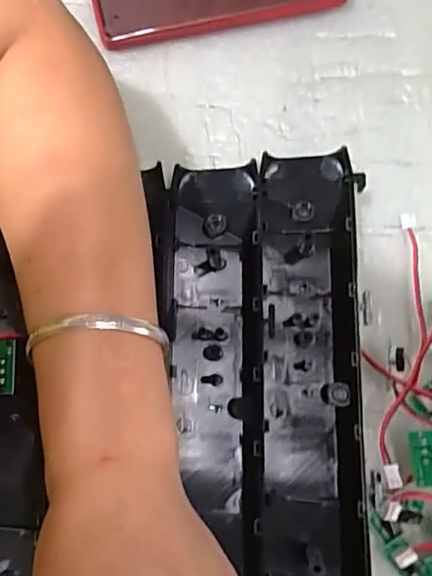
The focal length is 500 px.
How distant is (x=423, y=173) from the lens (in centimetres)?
34.2

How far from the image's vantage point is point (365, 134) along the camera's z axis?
34.1 centimetres

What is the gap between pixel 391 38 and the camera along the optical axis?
0.356 m

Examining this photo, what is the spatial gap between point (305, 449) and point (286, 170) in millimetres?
161

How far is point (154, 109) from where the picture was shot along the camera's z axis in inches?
12.39

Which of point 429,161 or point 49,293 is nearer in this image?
point 49,293

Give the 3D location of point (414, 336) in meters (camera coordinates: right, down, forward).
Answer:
(0.109, 0.028, 0.319)

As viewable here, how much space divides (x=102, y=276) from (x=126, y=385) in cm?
4.2

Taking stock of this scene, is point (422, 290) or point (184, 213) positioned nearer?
point (184, 213)

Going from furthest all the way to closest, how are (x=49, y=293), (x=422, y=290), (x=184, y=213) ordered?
(x=422, y=290) > (x=184, y=213) > (x=49, y=293)

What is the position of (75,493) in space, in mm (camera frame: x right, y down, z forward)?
(-47, 67, 159)

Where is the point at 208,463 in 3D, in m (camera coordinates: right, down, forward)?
(-0.007, 0.096, 0.279)

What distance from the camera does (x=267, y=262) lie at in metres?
0.298

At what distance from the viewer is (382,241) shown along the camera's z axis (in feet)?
1.080

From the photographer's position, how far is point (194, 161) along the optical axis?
314 millimetres

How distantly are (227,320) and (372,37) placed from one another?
0.211 meters

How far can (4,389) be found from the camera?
245 mm

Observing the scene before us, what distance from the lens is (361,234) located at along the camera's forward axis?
1.072 ft

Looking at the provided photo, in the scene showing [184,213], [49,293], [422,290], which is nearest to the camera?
[49,293]

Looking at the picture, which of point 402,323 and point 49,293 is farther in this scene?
point 402,323

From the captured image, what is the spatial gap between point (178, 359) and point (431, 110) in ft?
0.737

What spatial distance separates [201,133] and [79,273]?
0.554 ft

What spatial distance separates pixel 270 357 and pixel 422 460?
9.1 cm
